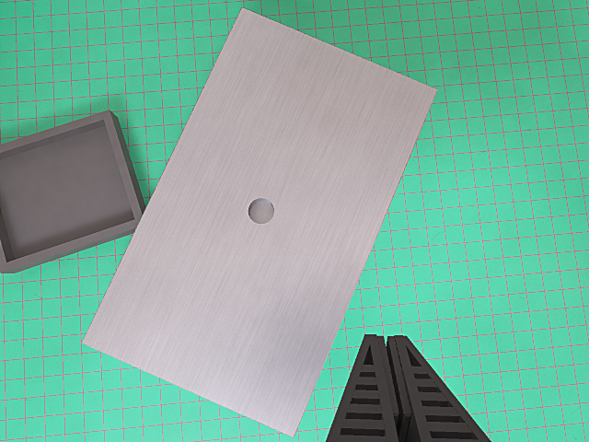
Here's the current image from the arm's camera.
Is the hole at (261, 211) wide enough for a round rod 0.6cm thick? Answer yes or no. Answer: Yes
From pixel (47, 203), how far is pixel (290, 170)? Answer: 13.3cm
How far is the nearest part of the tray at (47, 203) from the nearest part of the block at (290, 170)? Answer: 0.4cm
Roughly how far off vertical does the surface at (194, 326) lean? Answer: 90 degrees
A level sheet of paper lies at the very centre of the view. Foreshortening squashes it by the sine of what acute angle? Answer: 84 degrees
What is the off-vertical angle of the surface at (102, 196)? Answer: 90 degrees
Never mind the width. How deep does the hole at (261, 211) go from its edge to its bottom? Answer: 1.0cm
